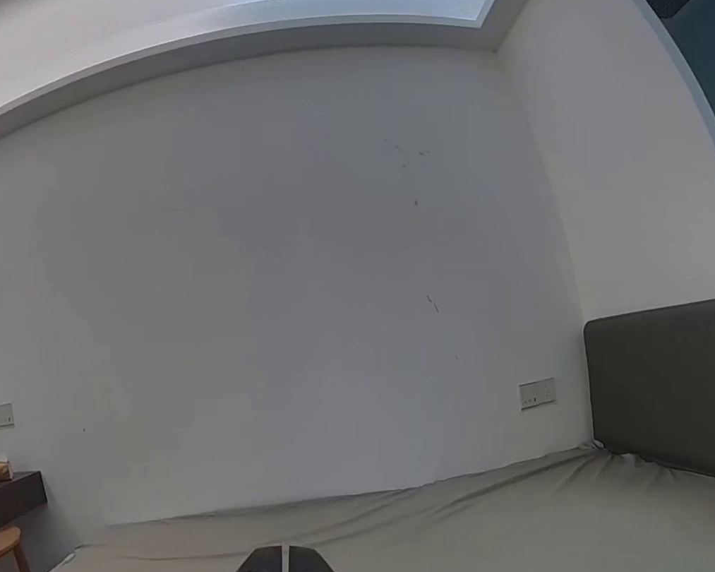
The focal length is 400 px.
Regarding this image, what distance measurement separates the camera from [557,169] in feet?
5.339

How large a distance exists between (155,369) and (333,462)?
2.371 ft

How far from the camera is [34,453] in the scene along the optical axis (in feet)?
3.684

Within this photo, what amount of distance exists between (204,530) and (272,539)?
27.5 cm

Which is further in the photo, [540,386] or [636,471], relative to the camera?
[540,386]

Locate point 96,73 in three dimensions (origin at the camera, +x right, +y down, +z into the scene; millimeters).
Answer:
(-1038, -995, 1355)

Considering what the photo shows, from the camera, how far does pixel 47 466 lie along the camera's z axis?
3.679ft

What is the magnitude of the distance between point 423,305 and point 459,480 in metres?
0.645

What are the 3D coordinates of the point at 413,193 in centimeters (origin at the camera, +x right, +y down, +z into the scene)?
(22.1, -36.5, 155.9)

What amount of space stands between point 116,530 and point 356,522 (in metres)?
0.875

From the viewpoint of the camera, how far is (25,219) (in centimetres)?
131.8

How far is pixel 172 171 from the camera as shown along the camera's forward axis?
4.738 feet

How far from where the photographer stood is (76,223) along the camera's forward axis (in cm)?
134.7

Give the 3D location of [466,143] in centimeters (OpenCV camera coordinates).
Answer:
(47.1, -61.7, 165.3)

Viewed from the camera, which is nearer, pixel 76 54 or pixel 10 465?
pixel 10 465

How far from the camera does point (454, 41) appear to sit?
174.6 cm

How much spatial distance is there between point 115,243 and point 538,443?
5.987 feet

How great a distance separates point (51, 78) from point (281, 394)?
5.858 ft

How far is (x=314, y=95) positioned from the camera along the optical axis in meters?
1.603

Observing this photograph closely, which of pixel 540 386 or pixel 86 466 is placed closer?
pixel 86 466

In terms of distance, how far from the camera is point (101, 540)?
0.959 meters
